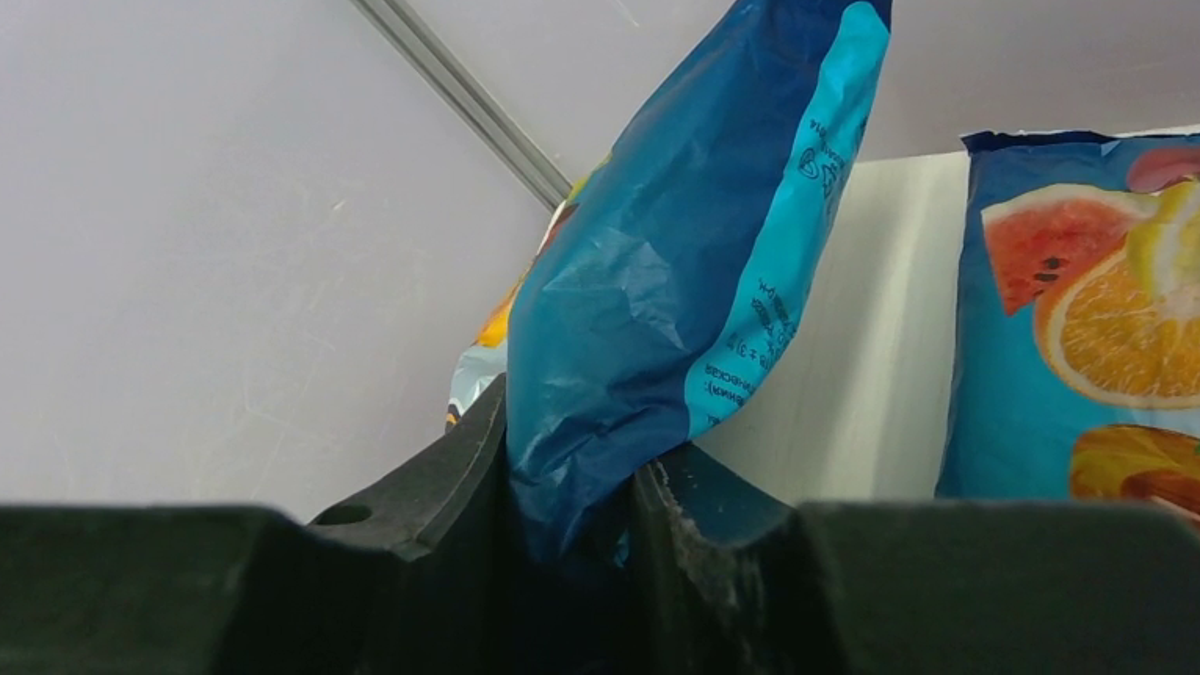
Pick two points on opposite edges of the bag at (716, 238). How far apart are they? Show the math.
Actual span ~ 3.7 cm
Edge pixels: (608, 160), (803, 302)
Span in the image = sqrt((803 - 608)**2 + (302 - 160)**2) = 241 px
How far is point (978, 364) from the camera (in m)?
0.15
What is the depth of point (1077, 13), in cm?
45.4
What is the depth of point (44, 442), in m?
0.48
